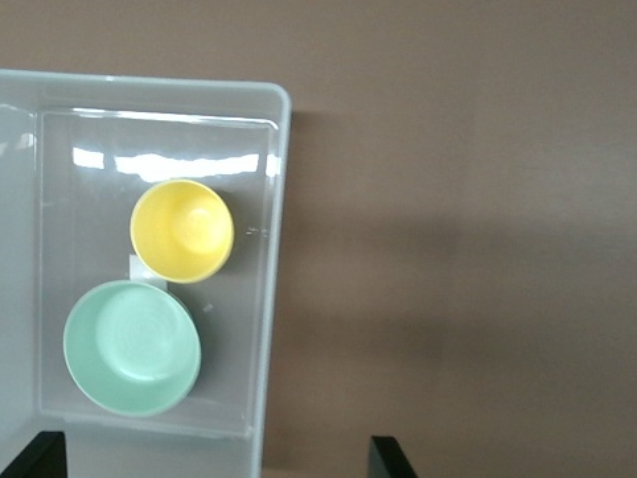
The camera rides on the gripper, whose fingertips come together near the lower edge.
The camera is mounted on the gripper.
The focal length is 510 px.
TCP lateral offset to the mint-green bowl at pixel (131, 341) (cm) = left by 10
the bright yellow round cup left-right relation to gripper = left
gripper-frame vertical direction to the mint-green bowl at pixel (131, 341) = down
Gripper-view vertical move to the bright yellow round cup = up
